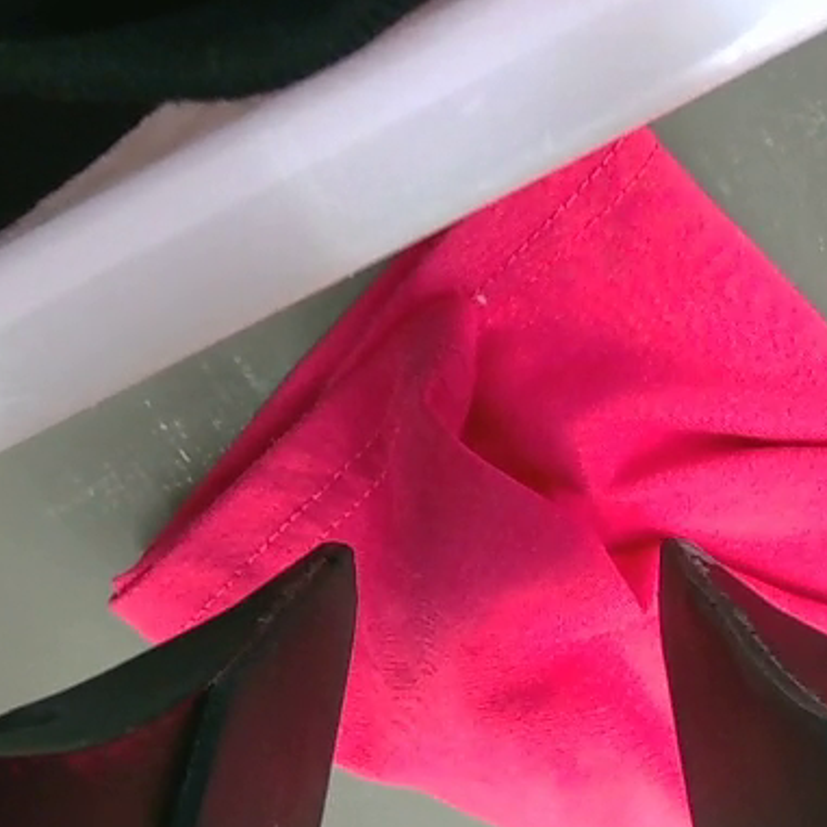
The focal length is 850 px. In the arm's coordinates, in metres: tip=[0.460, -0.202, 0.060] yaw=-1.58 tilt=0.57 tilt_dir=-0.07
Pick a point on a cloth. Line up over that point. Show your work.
Cloth: pixel (509, 650)
Spot straight below the gripper: (500, 535)
Error right in the image ≈ 0.001 m
Error up in the image ≈ -0.025 m
Image right, in the arm's axes = (cos(yaw), sin(yaw)) = (cos(-1.58), sin(-1.58)) = (-0.009, -1.000)
Image up, in the arm's axes = (-sin(yaw), cos(yaw)) = (1.000, -0.009)
Move = error right * image right + error up * image up = 0.001 * (-0.009, -1.000) + (-0.025) * (1.000, -0.009) = (-0.025, -0.001) m
Target = tip + move = (0.460, -0.202) + (-0.025, -0.001) = (0.435, -0.203) m
Length of the move = sqrt((-0.025)^2 + (-0.001)^2) = 0.025 m
Lined up before moving (within 0.02 m)? 0.025 >= 0.02, so no
